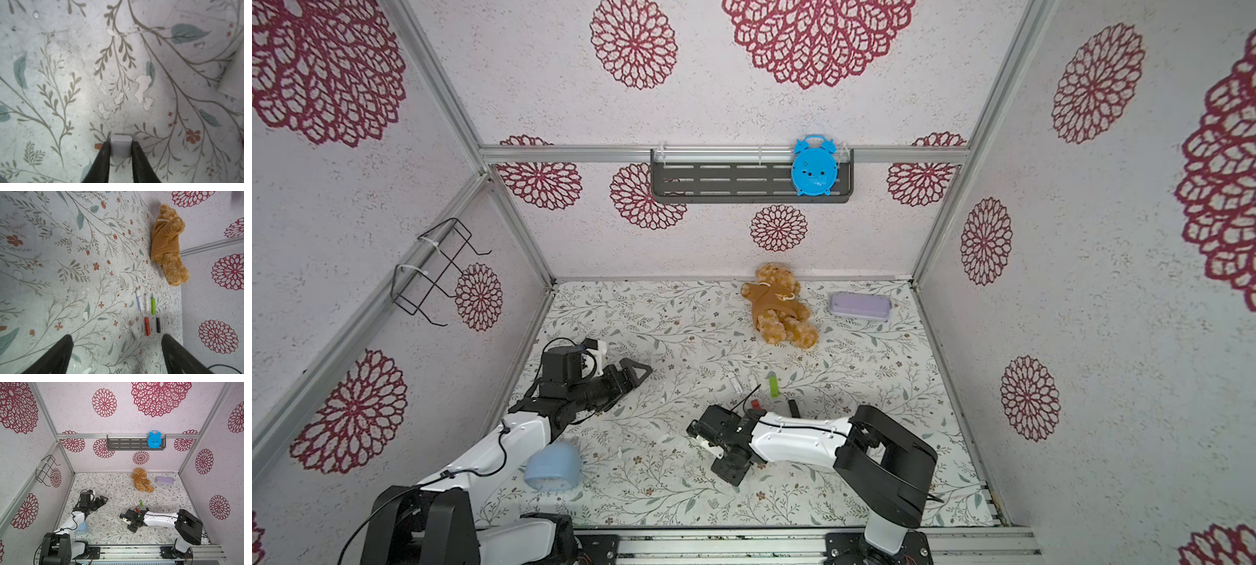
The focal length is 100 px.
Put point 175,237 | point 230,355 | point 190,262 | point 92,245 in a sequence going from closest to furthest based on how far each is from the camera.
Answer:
point 92,245
point 175,237
point 230,355
point 190,262

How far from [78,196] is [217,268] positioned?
0.874 meters

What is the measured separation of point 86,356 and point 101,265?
0.175m

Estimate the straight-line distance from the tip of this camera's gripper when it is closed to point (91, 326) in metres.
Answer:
0.130

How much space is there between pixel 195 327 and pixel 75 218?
0.888 metres

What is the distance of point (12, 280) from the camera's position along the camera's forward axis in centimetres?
12.9

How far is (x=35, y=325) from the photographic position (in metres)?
0.141

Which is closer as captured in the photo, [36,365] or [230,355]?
[36,365]

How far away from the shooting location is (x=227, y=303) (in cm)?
63.8

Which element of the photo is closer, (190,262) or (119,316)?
(119,316)

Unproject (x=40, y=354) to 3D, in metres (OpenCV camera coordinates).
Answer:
(-0.114, 0.094, 0.142)

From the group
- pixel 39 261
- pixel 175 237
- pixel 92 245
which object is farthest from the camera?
pixel 175 237

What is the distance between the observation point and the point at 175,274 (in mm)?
358

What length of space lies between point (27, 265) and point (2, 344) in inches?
3.73

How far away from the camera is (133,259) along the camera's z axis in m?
0.337

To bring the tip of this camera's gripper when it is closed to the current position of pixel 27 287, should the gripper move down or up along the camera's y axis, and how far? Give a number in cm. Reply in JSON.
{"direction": "up", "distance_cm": 4.4}

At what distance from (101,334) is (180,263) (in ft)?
1.072

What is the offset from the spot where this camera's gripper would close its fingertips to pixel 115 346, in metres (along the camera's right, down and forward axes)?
(-0.014, 0.098, 0.156)

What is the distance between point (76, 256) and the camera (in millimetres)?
196

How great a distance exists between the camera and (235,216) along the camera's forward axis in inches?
20.07

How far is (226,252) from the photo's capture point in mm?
672

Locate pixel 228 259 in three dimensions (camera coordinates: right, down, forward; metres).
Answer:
(0.676, -0.134, 0.662)

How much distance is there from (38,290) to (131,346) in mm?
266

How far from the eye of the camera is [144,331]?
1.156 feet

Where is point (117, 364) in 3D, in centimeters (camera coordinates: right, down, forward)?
(-1.2, 18.7, 25.2)

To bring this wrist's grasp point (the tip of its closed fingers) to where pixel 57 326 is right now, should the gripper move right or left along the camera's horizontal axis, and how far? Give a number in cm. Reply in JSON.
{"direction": "left", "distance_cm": 10.0}

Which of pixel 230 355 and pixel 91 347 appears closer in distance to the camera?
pixel 91 347
